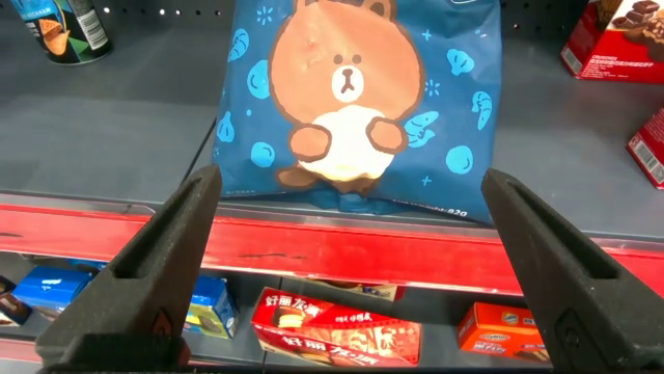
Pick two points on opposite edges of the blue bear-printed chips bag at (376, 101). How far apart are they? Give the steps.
Real size ≈ 16.3 cm
Edges: (224, 90), (495, 111)
Apparent size = √((495 - 224)² + (111 - 90)²) = 272 px
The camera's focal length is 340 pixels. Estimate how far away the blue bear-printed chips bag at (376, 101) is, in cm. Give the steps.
Depth = focal length · real size / apparent size = 340 · 16.3 / 272 = 20.4 cm
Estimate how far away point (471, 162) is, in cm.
19.9
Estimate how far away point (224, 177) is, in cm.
21.4
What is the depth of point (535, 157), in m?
0.275
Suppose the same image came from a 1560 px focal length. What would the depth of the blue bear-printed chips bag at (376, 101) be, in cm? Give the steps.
Depth = focal length · real size / apparent size = 1560 · 16.3 / 272 = 93.5 cm
